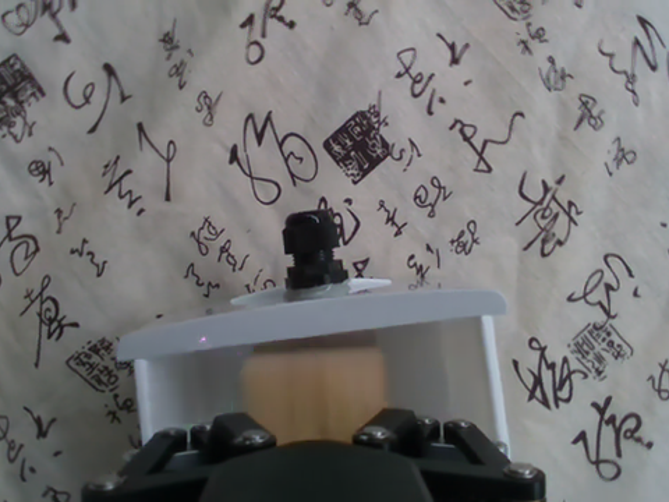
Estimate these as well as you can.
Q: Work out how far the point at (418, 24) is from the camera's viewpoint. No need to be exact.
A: 34 cm.
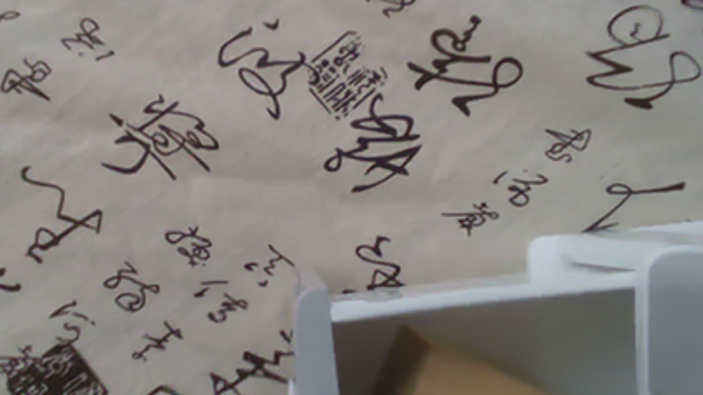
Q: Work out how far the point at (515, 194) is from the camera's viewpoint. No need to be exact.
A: 35 cm.
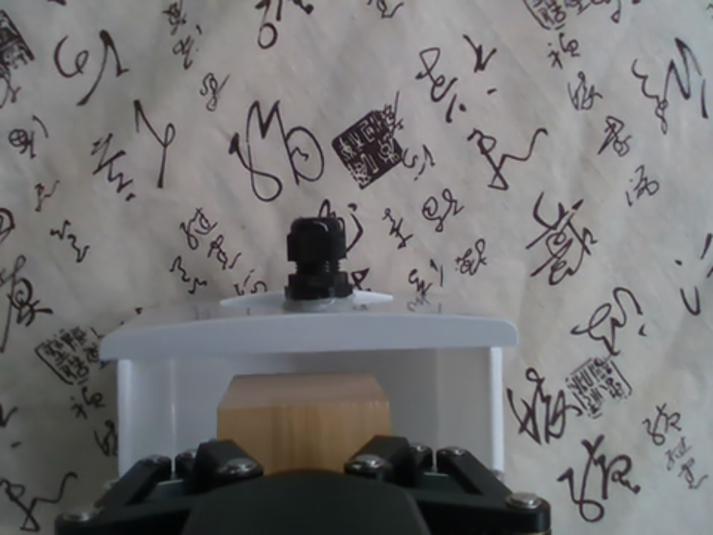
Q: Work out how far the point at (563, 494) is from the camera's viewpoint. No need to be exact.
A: 37 cm.
